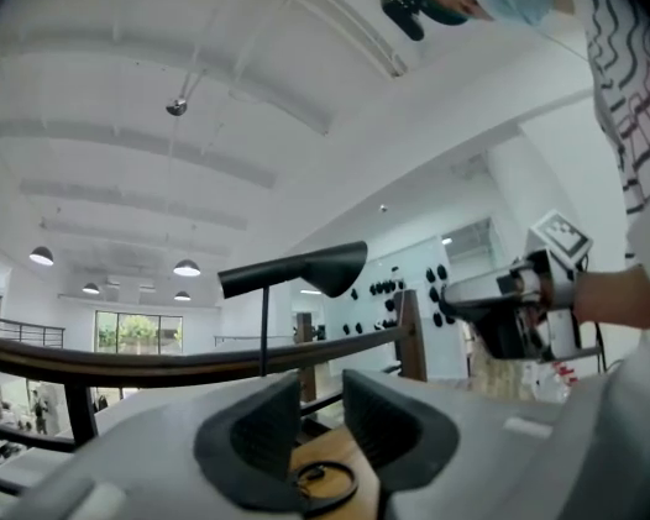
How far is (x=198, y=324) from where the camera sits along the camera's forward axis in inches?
233.62

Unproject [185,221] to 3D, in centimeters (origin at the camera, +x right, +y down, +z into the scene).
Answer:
(-340.3, -102.4, 394.3)

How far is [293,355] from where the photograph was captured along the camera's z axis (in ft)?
1.908

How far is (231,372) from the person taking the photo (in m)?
0.428

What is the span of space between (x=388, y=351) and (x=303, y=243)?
115.58 inches

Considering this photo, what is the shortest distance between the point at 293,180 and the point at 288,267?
324.5cm

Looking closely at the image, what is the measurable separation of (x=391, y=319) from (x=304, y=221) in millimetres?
2782

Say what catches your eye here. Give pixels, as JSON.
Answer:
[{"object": "dark railing", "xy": [97, 364]}]

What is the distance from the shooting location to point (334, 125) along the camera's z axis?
2.580 meters

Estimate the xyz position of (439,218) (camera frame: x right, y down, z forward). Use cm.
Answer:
(223.9, -86.0, 338.3)

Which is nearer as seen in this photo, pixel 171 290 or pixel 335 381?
pixel 335 381

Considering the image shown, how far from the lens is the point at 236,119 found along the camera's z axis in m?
2.347

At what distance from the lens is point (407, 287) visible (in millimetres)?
3710

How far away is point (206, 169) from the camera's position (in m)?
3.024

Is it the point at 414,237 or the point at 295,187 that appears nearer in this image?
the point at 295,187

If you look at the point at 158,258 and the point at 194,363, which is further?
the point at 158,258

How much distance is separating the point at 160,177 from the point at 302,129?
9.361ft

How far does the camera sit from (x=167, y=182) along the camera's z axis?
116.59 inches
